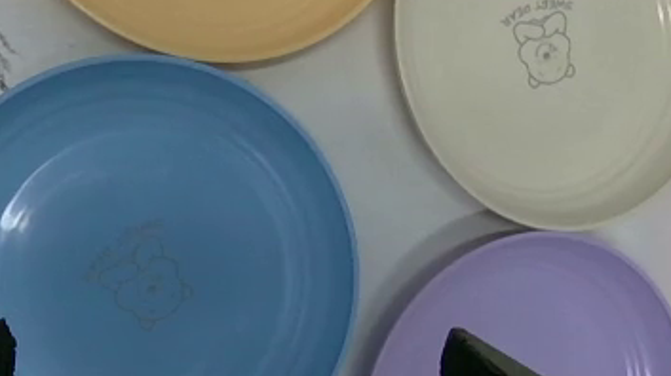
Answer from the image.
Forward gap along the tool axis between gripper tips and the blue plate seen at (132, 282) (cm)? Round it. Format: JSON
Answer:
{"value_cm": 12}
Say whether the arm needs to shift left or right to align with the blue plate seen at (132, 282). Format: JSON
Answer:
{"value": "left"}
